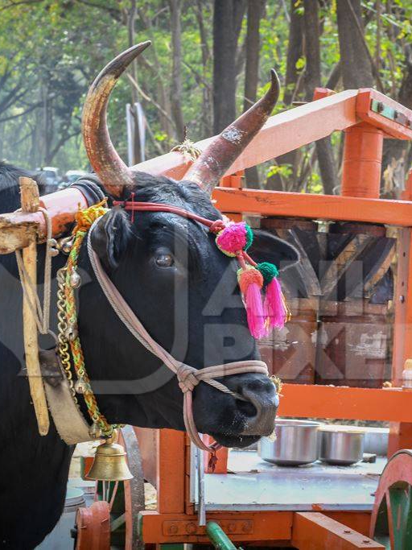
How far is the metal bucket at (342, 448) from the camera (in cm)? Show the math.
Endpoints: (320, 445), (364, 445)
Actual span ≈ 26.6 cm
Span in pixels = 364 - 320 = 44 px
Focal length ≈ 810 px
Distance from the camera = focal length × actual span / span in pixels = 810 × 26.6 / 44 = 489.7 cm
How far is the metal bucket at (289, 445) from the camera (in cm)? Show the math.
Endpoints: (258, 443), (320, 443)
Actual span ≈ 35.5 cm
Span in pixels = 320 - 258 = 62 px
Distance from the camera = focal length × actual span / span in pixels = 810 × 35.5 / 62 = 463.8 cm
